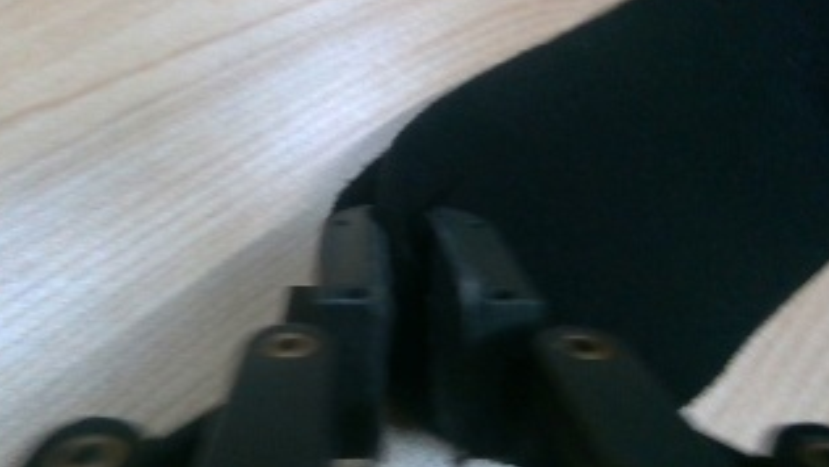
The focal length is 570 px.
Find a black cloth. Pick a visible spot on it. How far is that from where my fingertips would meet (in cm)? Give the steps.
Where the fingertips would meet: pixel (397, 277), depth ~ 11.4 cm
Black cloth: pixel (675, 150), depth ~ 13.5 cm
Forward = object depth - fingertip depth = 13.5 - 11.4 = 2.1 cm
Right of the fingertips ~ 6.8 cm
Down from the fingertips ~ -2.9 cm
Total distance = sqrt(forward**2 + right**2 + down**2) = sqrt(2.1**2 + 6.8**2 + (-2.9)**2) = 7.7 cm
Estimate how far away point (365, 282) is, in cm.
8.0
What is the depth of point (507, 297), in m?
0.079
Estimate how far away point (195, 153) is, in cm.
12.0
